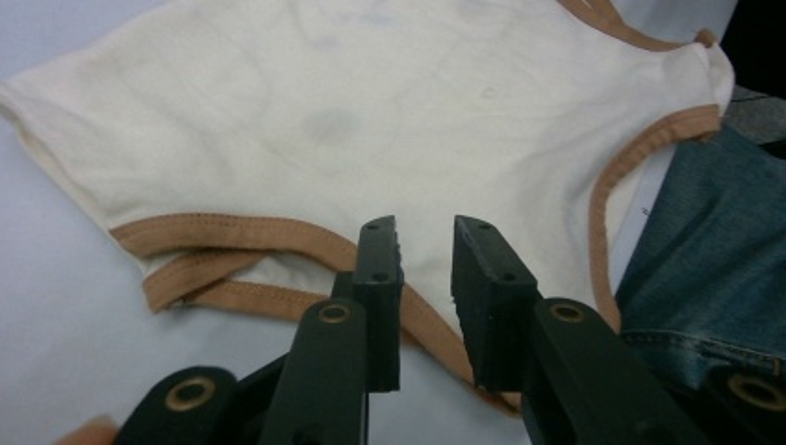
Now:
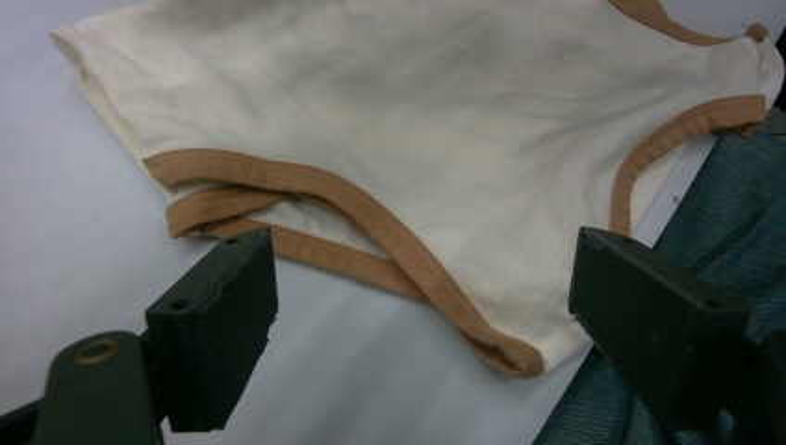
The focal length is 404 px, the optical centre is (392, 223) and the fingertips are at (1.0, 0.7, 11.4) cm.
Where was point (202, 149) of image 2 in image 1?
[175, 214]
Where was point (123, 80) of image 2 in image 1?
[74, 143]
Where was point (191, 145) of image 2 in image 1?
[162, 211]
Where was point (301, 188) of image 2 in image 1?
[283, 244]
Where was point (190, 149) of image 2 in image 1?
[160, 216]
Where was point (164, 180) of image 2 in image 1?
[136, 252]
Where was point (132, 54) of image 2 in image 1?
[80, 110]
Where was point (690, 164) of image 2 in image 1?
[655, 173]
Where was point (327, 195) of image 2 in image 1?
[311, 250]
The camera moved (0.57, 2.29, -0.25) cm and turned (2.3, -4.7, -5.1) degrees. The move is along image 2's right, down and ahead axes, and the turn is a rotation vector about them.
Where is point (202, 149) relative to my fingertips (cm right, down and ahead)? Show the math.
Match in image 1: (175, 214)
Lens distortion: small
With the camera's turn undone = (175, 214) rotated by (-2.3, 4.7, 5.1) degrees = (217, 213)
Shift in y = 213 - 149 = 64 px
Pixels from centre = 213 - 223 = -10 px
Depth = (focal length · move down - pixels from centre · move ahead) / shift = (404 · 2.29 - (-10) · (-0.25)) / 64 = (925.16 - 2.5) / 64 = 922.66 / 64 = 14.4 cm
Right of the camera = (x - centre x) · depth / focal length = (202 - 392) · 14.4 / 404 = -6.8 cm
Down from the camera = (y - centre y) · depth / focal length = (149 - 223) · 14.4 / 404 = -2.6 cm
Offset = (right, down, depth) - fingertips = (-6.8, -2.6, 14.4) - (1.0, 0.7, 11.4) = (-7.8, -3.3, 3.0) cm
Would the fingertips close on that exact spot? no
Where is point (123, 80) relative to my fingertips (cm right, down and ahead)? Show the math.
Match in image 1: (74, 143)
Lens distortion: small
With the camera's turn undone = (74, 143) rotated by (-2.3, 4.7, 5.1) degrees = (134, 139)
Shift in y = 139 - 80 = 59 px
Pixels from centre = 139 - 223 = -84 px
Depth = (focal length · move down - pixels from centre · move ahead) / shift = (404 · 2.29 - (-84) · (-0.25)) / 59 = (925.16 - 21) / 59 = 904.16 / 59 = 15.3 cm
Right of the camera = (x - centre x) · depth / focal length = (123 - 392) · 15.3 / 404 = -10.2 cm
Down from the camera = (y - centre y) · depth / focal length = (80 - 223) · 15.3 / 404 = -5.4 cm
Offset = (right, down, depth) - fingertips = (-10.2, -5.4, 15.3) - (1.0, 0.7, 11.4) = (-11.2, -6.1, 3.9) cm
Would the fingertips close on that exact spot? no
